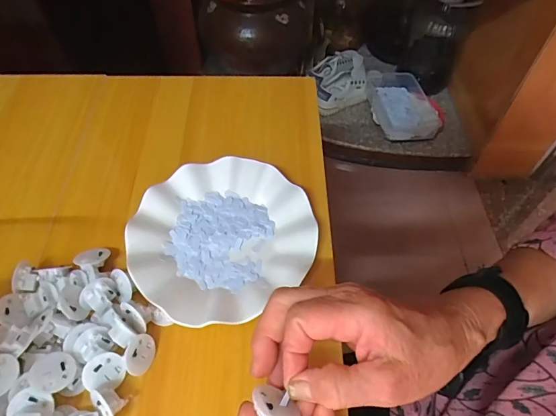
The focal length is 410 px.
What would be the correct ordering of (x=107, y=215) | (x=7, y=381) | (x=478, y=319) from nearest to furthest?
(x=478, y=319) → (x=7, y=381) → (x=107, y=215)

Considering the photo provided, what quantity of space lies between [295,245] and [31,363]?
0.251 meters

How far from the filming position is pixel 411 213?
1.090m

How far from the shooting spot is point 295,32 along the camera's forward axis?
1.138m

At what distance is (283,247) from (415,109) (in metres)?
0.910

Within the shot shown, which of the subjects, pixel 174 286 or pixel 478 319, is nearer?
pixel 478 319

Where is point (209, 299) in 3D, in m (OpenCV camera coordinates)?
(-0.064, 0.086, 0.378)

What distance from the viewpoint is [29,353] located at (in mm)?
344

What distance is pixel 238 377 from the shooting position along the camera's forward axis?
34.8cm

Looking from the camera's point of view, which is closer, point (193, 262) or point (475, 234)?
point (193, 262)

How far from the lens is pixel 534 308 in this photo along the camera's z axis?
308 mm

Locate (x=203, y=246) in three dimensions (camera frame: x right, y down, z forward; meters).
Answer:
(-0.076, 0.039, 0.413)

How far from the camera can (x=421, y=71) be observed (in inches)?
46.90

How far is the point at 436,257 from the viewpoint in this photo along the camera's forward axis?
991 millimetres

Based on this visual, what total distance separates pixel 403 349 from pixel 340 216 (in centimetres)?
88.0

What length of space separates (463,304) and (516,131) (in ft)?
2.978

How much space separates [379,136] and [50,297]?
3.191ft

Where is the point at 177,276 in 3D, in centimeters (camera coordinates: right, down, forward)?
(-9.8, 6.6, 39.4)

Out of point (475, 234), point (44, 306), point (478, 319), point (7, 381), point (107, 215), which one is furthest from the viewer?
point (475, 234)

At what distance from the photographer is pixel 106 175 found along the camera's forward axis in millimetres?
478

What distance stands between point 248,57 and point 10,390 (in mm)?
962

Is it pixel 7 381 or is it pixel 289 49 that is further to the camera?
pixel 289 49

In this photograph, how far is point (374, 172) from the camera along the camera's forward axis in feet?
3.836
